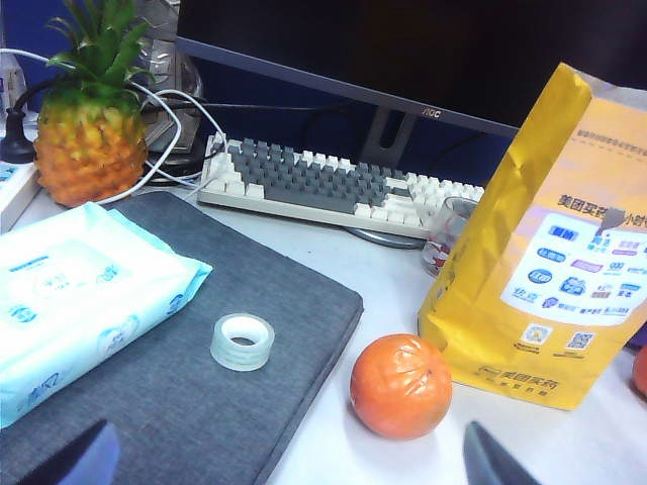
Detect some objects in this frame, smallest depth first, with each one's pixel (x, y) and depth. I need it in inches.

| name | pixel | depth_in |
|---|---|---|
| dark gray fabric mat | [180, 416] | 11.9 |
| white wet wipes pack | [79, 285] | 12.3 |
| orange persimmon fruit | [400, 384] | 12.9 |
| yellow paper bag | [545, 282] | 13.9 |
| clear tape roll | [241, 342] | 14.1 |
| pineapple | [90, 144] | 17.5 |
| white power strip | [18, 183] | 17.8 |
| black power plug | [15, 148] | 18.3 |
| black computer monitor | [480, 66] | 22.0 |
| clear glass cup | [445, 228] | 22.6 |
| white and gray keyboard | [253, 176] | 23.2 |

